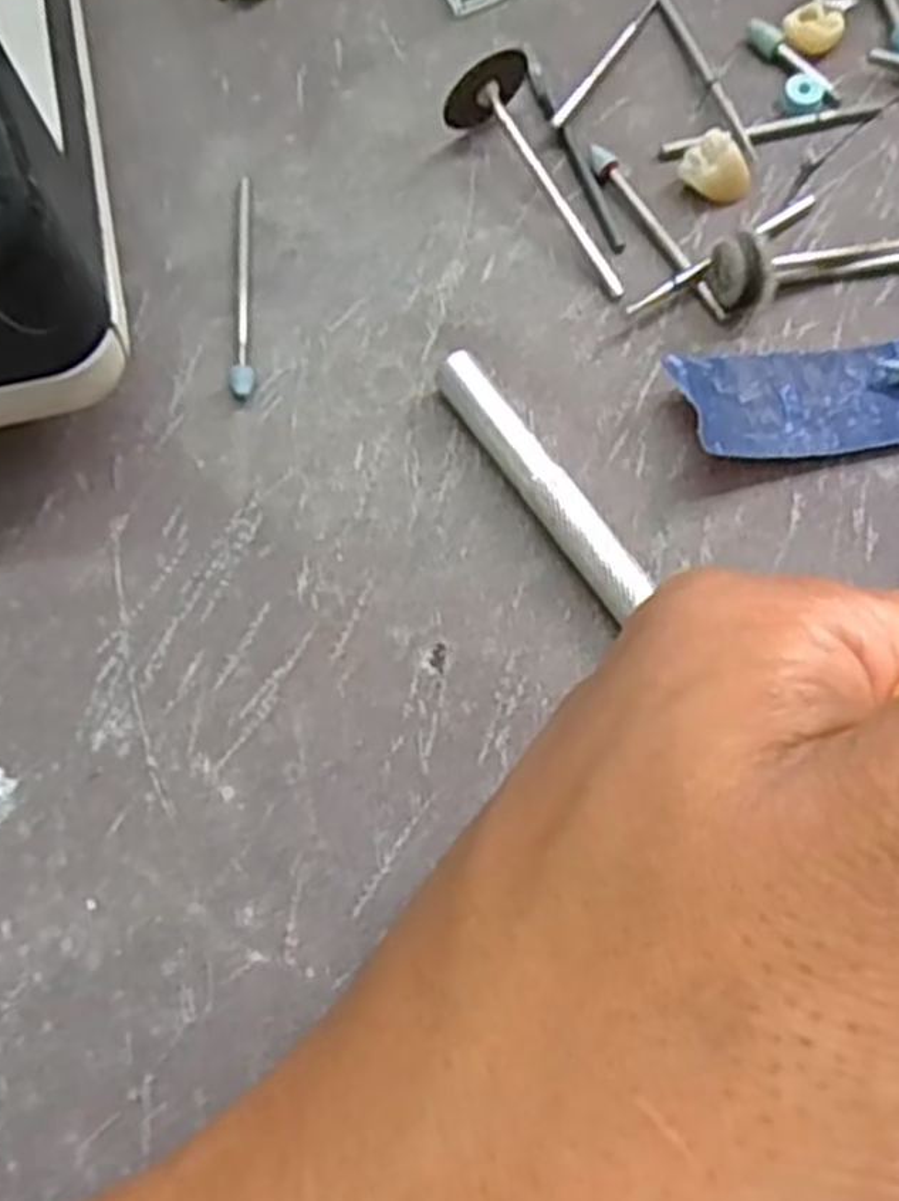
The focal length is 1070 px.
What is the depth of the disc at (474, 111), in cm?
18.9
